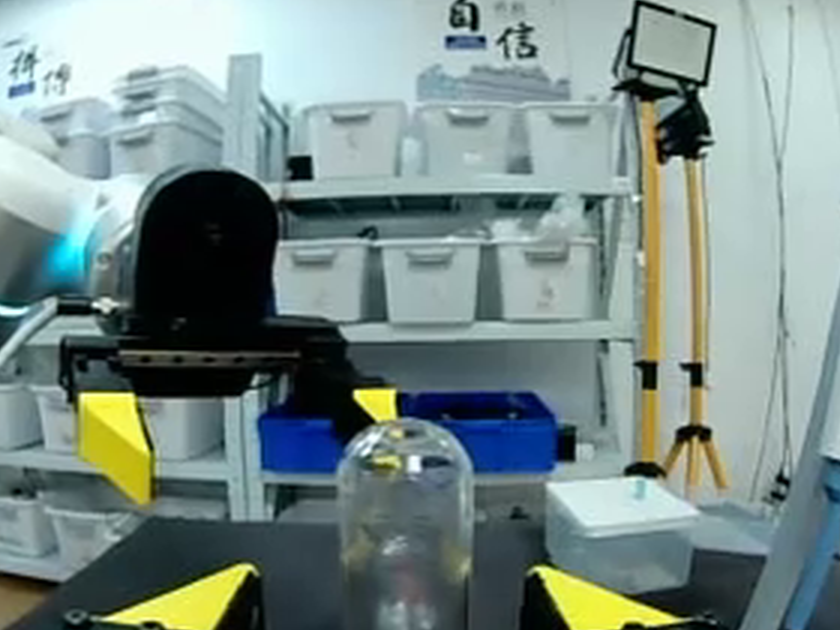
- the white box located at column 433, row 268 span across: 0.25 m
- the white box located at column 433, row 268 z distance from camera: 1.70 m
